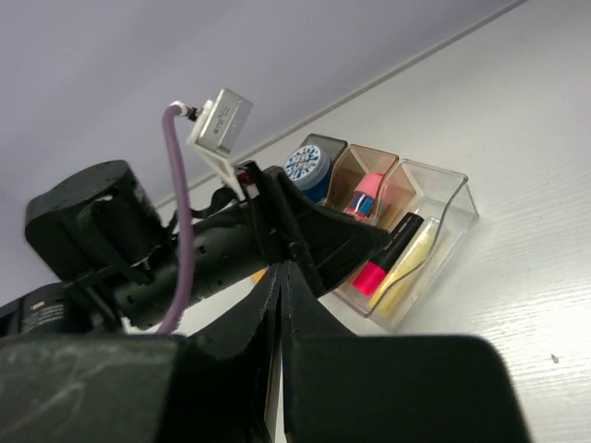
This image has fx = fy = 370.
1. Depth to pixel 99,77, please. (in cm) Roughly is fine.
63cm
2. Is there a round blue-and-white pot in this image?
yes
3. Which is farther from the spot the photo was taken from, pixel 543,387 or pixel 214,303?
pixel 214,303
